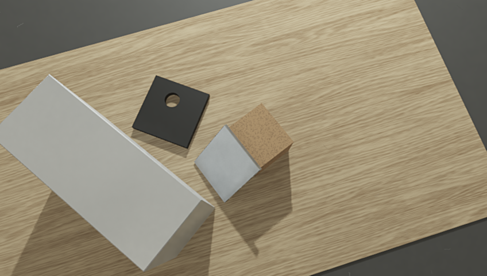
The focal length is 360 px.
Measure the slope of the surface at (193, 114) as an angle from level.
0 deg
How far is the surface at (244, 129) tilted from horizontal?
0 deg
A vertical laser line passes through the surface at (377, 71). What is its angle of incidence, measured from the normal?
0 deg
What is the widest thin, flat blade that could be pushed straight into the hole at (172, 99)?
0.020 m
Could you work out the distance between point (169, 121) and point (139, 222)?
0.184 m
